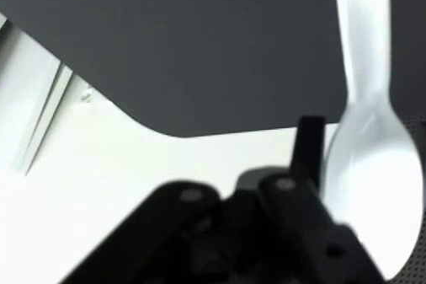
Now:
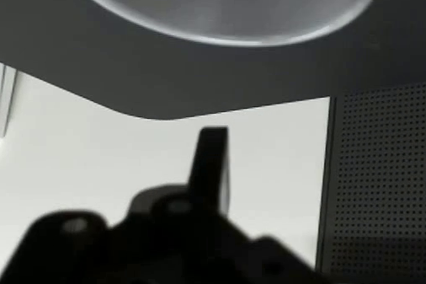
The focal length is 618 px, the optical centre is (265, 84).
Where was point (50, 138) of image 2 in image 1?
[68, 182]
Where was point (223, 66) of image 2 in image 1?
[238, 69]
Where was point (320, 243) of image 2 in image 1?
out of view
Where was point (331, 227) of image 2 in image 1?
out of view
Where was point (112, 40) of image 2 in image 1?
[142, 23]
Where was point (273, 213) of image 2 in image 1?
hidden
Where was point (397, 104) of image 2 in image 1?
hidden
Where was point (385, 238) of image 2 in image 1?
out of view
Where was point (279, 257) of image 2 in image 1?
on the gripper
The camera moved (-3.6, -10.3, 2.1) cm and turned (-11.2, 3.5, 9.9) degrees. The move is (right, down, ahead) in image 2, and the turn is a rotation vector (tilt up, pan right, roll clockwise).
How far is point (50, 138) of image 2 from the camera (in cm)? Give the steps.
In image 1: (68, 182)
Lens distortion: small
With the camera's turn undone = (68, 182) rotated by (11.2, -3.5, -9.9) degrees = (39, 97)
Parallax in y = 97 - 138 = -41 px
Pixels from centre = 97 - 84 = 13 px
Depth = (focal length × move down - pixels from centre × move ahead) / parallax = (618 × (-10.3) - 13 × 2.1) / (-41) = (-6365.4 - 27.3) / (-41) = -6392.7 / (-41) = 155.9 cm
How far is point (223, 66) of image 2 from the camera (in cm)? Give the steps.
In image 1: (238, 69)
Lens distortion: small
With the camera's turn undone = (238, 69) rotated by (11.2, -3.5, -9.9) degrees = (186, -45)
Parallax in y = -45 - 66 = -111 px
Pixels from centre = -45 - 84 = -129 px
Depth = (focal length × move down - pixels from centre × move ahead) / parallax = (618 × (-10.3) - (-129) × 2.1) / (-111) = (-6365.4 - (-270.9)) / (-111) = -6094.5 / (-111) = 54.9 cm
